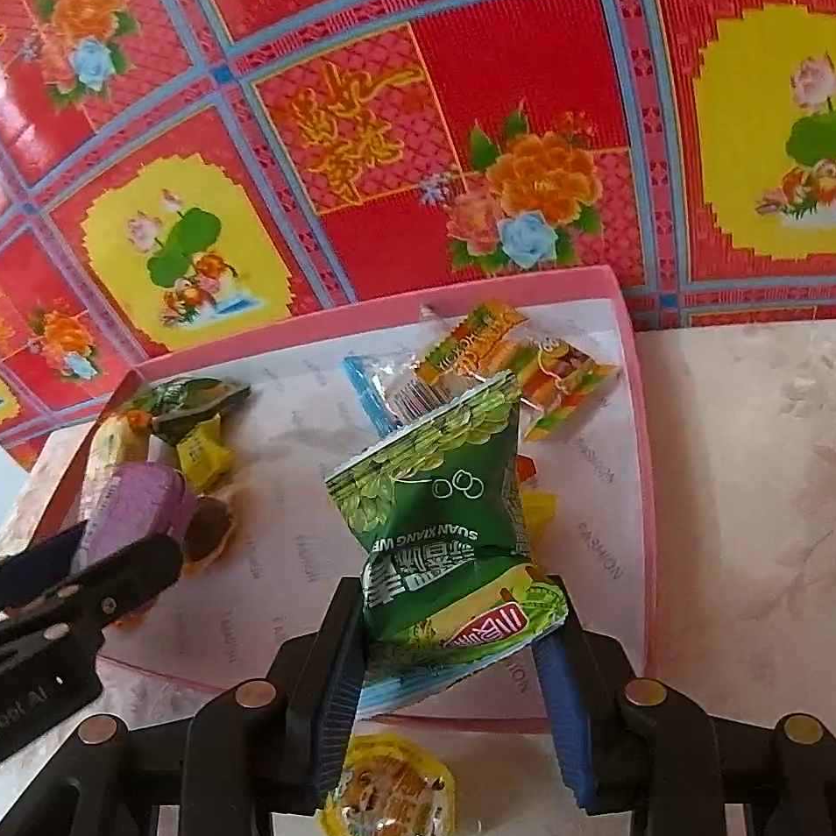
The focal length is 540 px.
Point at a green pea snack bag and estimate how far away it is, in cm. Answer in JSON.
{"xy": [455, 590], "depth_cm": 10.6}
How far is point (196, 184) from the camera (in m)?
0.195
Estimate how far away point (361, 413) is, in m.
0.235
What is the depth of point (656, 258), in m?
0.200
